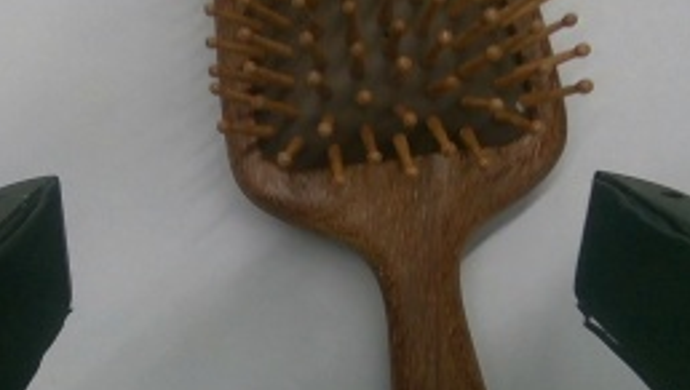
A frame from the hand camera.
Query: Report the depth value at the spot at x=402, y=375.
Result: Depth: 13.1 cm.
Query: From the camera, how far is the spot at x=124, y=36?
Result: The camera is 16.4 cm from the spot at x=124, y=36.
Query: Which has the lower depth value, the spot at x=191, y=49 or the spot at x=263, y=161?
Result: The spot at x=263, y=161 is nearer.
